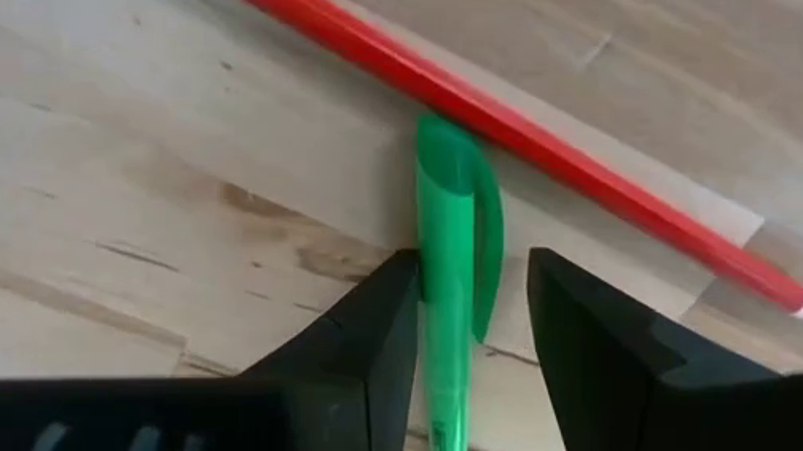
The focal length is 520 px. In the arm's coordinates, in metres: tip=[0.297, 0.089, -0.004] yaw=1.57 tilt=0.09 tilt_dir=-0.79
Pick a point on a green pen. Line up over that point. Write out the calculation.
Green pen: pixel (453, 276)
Going straight down, the gripper lands at: (479, 263)
Offset right in the image ≈ -0.006 m
Offset up in the image ≈ -0.002 m
Image right, in the arm's axes = (cos(yaw), sin(yaw)) = (cos(1.57), sin(1.57)) = (0.001, 1.000)
Image up, in the arm's axes = (-sin(yaw), cos(yaw)) = (-1.000, 0.001)
Move = offset right · image right + offset up · image up = -0.006 · (0.001, 1.000) + (-0.002) · (-1.000, 0.001) = (0.002, -0.006) m
Goal = tip + move = (0.297, 0.089) + (0.002, -0.006) = (0.299, 0.083) m
Distance to move = √(0.002² + (-0.006)²) = 0.006 m
Lined up to begin with (within 0.02 m)? 0.006 < 0.02, so yes
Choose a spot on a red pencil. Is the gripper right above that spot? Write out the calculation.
Red pencil: pixel (437, 91)
Going straight down, the gripper lands at: (479, 263)
Offset right in the image ≈ -0.010 m
Offset up in the image ≈ 0.037 m
Image right, in the arm's axes = (cos(yaw), sin(yaw)) = (cos(1.57), sin(1.57)) = (0.001, 1.000)
Image up, in the arm's axes = (-sin(yaw), cos(yaw)) = (-1.000, 0.001)
Move = offset right · image right + offset up · image up = -0.010 · (0.001, 1.000) + 0.037 · (-1.000, 0.001) = (-0.037, -0.010) m
Goal = tip + move = (0.297, 0.089) + (-0.037, -0.010) = (0.260, 0.079) m
Distance to move = √((-0.037)² + (-0.010)²) = 0.038 m
Lined up (within 0.02 m)? 0.038 ≥ 0.02, so no
